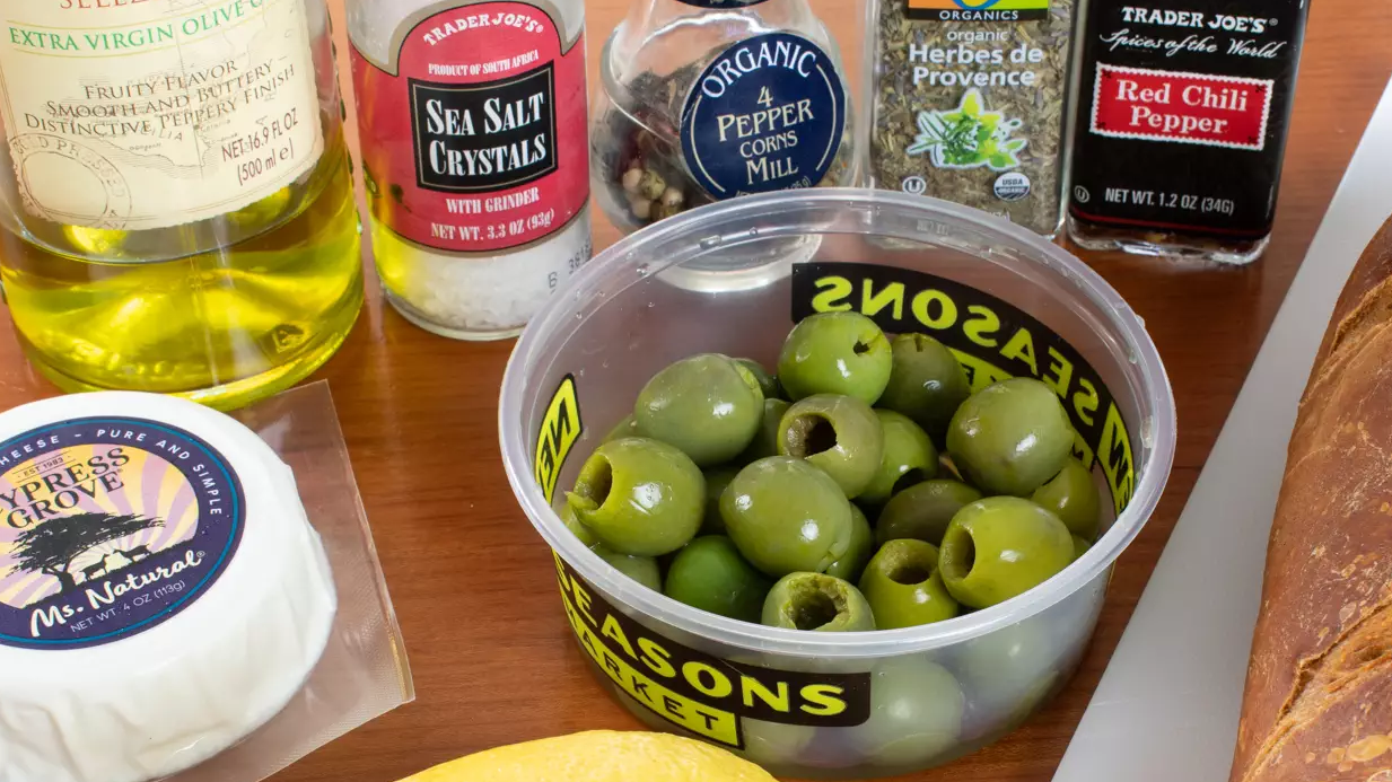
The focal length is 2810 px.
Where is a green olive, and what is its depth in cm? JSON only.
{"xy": [786, 516], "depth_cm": 46.8}
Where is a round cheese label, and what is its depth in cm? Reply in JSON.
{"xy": [81, 534], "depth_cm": 47.4}
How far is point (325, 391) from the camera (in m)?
0.545
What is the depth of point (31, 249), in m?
0.519
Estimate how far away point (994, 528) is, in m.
0.466
